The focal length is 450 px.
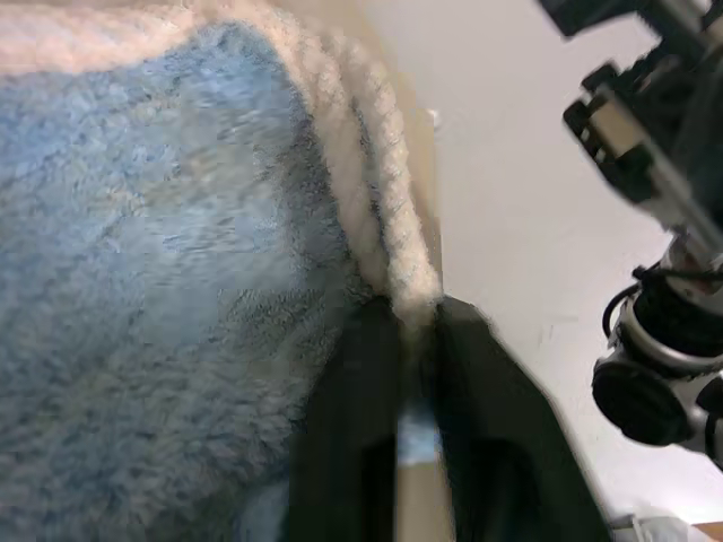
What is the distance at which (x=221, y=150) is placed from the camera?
0.092 metres

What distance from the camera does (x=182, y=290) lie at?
8.3 cm

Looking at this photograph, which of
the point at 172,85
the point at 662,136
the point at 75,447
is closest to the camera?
the point at 75,447

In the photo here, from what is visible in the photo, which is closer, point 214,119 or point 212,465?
point 212,465

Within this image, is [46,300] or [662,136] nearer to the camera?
[46,300]

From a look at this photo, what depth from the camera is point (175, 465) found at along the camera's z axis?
64 millimetres

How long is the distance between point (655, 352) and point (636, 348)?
0.040 ft

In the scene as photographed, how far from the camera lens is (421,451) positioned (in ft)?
0.276

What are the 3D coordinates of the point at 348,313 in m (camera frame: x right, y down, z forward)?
(-0.003, 0.008, 0.091)

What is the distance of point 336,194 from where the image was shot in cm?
9.8

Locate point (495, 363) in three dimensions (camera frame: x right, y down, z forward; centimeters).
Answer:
(2.1, 1.4, 7.1)

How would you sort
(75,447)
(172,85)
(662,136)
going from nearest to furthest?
1. (75,447)
2. (172,85)
3. (662,136)

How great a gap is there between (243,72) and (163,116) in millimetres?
19

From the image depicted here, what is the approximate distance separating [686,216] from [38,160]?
0.521 feet

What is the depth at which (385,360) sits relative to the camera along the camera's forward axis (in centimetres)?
6.9

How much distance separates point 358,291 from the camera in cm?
9.4

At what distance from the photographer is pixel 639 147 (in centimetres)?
12.5

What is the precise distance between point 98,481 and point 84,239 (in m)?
0.039

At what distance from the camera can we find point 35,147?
0.074 m

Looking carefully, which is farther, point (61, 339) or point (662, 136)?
point (662, 136)

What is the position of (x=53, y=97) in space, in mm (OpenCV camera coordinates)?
(-54, -31, 76)

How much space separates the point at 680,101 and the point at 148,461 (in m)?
0.148

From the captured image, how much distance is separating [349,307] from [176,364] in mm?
34
